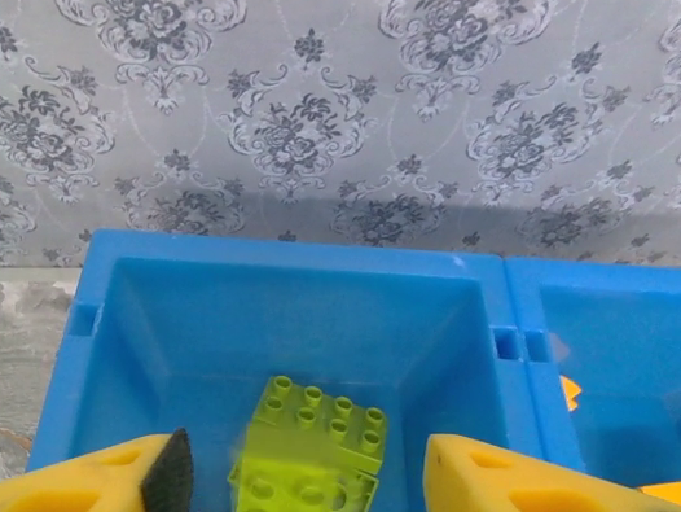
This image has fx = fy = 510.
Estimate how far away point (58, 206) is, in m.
0.270
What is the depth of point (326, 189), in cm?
27.1
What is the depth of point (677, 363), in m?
0.242
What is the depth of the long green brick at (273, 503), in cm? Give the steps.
Physical size: about 4.1 cm
Endpoints: (237, 499), (328, 511)
Size in pixels = sqrt((328 - 237)^2 + (511 - 499)^2) = 92 px
Distance = focal length * physical size / size in pixels = 510 * 4.1 / 92 = 22.7 cm
